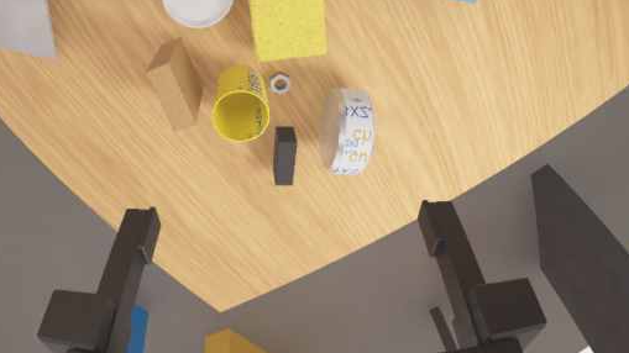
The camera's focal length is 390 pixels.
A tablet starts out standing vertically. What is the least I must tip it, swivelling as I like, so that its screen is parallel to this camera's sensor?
about 52 deg
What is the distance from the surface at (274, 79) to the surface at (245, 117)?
about 48 mm
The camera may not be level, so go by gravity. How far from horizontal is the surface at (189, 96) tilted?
about 89 deg
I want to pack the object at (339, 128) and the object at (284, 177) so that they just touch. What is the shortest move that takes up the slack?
about 26 mm
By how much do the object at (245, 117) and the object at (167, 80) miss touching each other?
about 13 mm
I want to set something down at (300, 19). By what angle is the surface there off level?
about 0 deg
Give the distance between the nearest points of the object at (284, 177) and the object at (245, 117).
about 35 mm
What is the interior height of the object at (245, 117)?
about 64 mm
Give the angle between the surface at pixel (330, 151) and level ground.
about 89 deg
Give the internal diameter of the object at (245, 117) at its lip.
about 48 mm
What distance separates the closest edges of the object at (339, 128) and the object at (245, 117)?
about 62 mm
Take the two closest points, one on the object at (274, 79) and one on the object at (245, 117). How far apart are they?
about 6 mm
